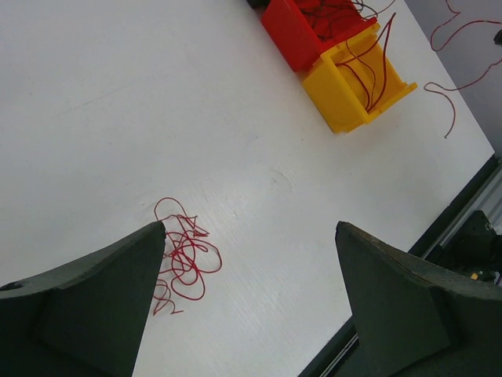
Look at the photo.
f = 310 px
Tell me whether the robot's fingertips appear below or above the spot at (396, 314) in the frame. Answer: Above.
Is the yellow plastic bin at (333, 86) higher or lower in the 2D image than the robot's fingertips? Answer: Higher.
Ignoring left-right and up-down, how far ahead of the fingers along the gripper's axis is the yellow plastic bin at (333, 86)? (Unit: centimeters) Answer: 32.1cm.
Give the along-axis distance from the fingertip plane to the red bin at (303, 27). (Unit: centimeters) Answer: 36.3cm.
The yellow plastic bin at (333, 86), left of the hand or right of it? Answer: Right.
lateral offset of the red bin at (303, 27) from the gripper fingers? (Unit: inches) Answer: 2.8in to the right.
